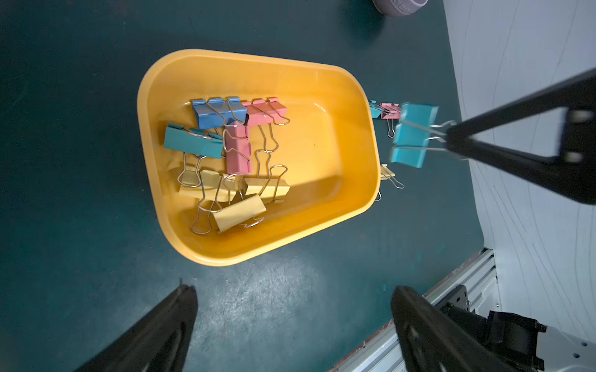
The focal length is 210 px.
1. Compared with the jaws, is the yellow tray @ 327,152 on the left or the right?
Right.
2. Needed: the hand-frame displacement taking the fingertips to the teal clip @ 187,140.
Left: 0.10 metres / up: 0.03 metres / forward: 0.12 metres.
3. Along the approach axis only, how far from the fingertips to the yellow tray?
0.22 metres.
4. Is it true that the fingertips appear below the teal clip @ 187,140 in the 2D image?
Yes.
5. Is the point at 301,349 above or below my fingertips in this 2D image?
Below.
